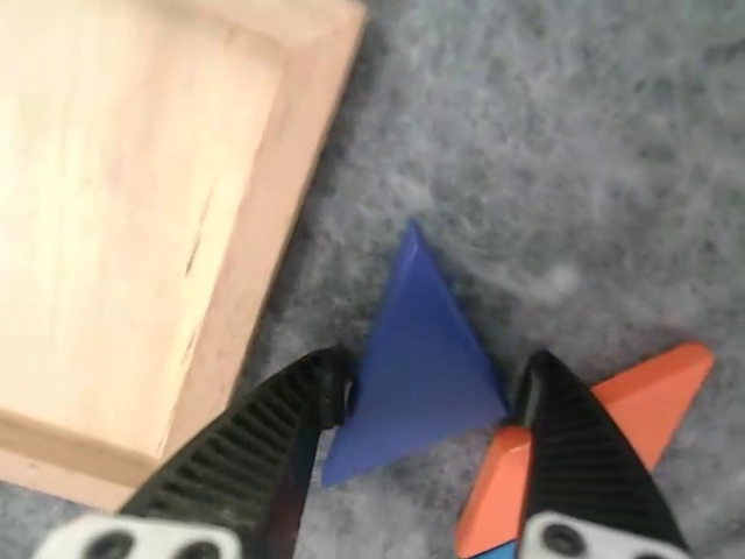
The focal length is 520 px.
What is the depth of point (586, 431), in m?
0.096
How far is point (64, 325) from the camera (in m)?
0.113
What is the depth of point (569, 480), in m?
0.086
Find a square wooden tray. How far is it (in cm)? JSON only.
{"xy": [164, 122], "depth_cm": 9.6}
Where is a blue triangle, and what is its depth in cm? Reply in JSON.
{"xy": [427, 387], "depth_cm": 11.6}
